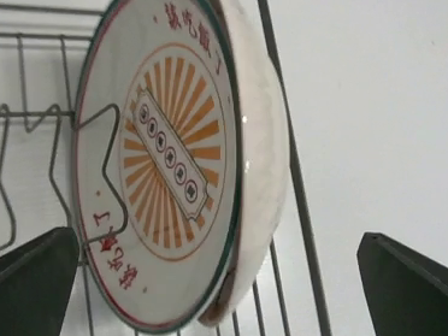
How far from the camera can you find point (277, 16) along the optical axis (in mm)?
480

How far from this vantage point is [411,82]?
533mm

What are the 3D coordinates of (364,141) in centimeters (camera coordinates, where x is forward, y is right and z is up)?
(48.5, 14.3, 2.7)

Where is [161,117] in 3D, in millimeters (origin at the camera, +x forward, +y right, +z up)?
(273, -36, 29)

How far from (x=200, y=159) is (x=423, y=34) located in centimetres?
43.2

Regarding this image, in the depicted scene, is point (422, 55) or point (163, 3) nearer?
point (163, 3)

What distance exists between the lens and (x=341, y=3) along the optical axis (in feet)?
1.71

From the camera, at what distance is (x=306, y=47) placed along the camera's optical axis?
1.589 ft

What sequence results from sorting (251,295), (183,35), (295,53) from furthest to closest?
(295,53) → (251,295) → (183,35)

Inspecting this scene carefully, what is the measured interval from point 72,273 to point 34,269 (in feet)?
0.11

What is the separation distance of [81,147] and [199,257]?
0.15 m

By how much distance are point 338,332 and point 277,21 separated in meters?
0.30

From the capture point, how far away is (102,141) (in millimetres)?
324

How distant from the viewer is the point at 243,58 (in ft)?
0.71

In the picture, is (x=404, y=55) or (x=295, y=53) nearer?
(x=295, y=53)

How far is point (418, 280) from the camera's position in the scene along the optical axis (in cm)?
10.5

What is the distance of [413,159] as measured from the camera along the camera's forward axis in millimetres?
506

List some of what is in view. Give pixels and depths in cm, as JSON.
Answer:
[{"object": "divider prongs", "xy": [0, 187], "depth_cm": 33.7}, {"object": "white sunburst plate", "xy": [166, 151], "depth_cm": 27.1}]
